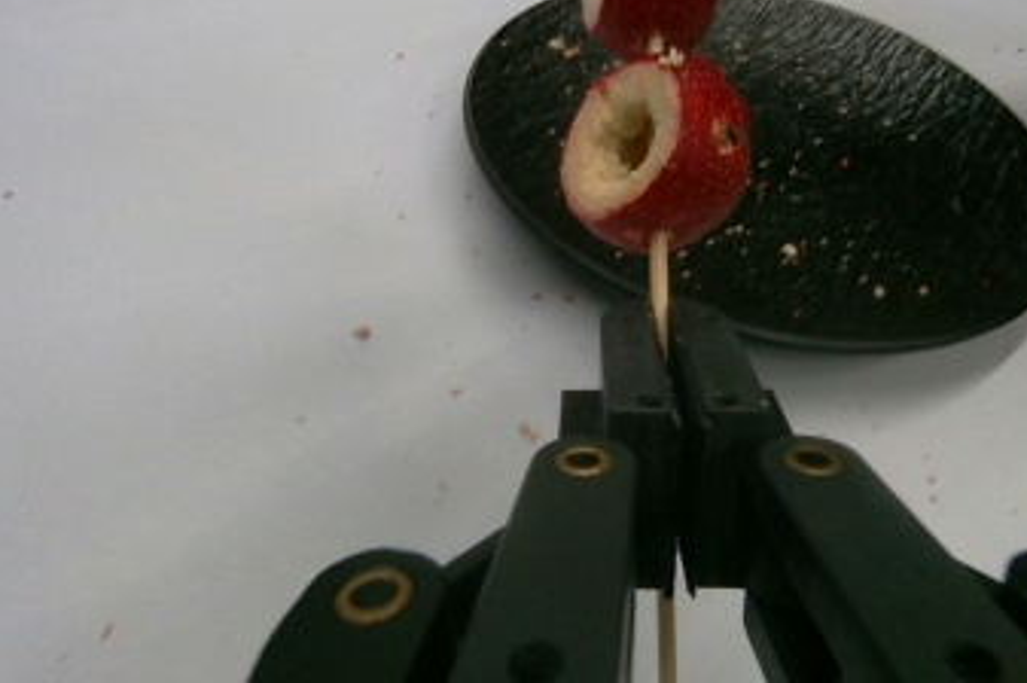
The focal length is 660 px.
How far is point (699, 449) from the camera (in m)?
0.077
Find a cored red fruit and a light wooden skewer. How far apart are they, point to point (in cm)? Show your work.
Cored red fruit: at (656, 160), depth ~ 8.3 cm
Light wooden skewer: at (659, 236), depth ~ 8.9 cm
Offset in the image plane ~ 0.9 cm
Depth offset = 8.9 - 8.3 = 0.6 cm
Distance = sqrt(offset in the image plane**2 + depth offset**2) = sqrt(0.9**2 + 0.6**2) = 1.1 cm
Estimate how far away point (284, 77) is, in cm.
25.3
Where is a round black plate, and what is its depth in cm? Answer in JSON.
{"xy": [888, 248], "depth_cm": 21.1}
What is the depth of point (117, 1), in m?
0.274
